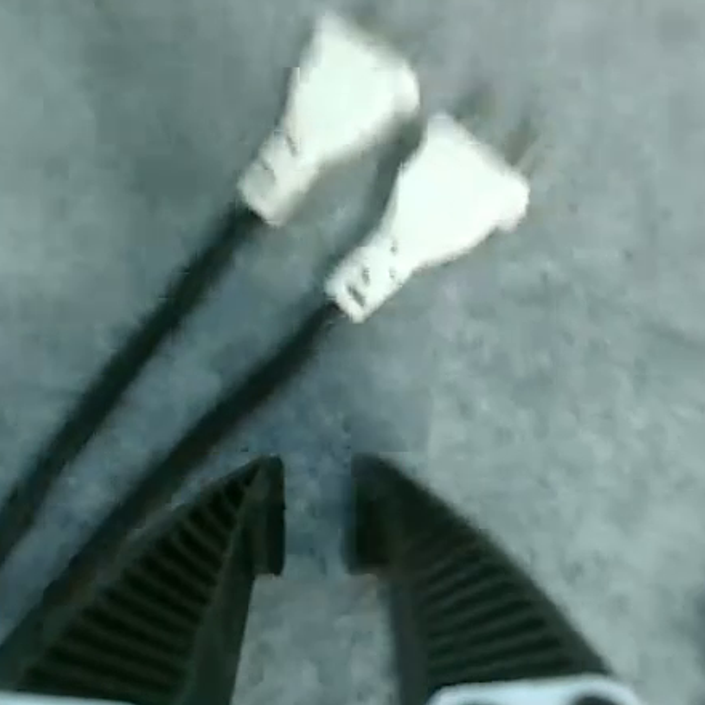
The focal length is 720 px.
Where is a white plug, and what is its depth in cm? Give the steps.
Location: (351, 85)
Edge pixels: (294, 208), (379, 42)
Size in the image = sqrt((379 - 294)^2 + (208 - 42)^2) = 186 px
Actual size ≈ 4.0 cm
Depth = focal length * actual size / size in the image = 720 * 4.0 / 186 = 15.5 cm
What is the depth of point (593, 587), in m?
0.128
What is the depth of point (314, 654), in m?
0.128
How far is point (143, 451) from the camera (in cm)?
14.2
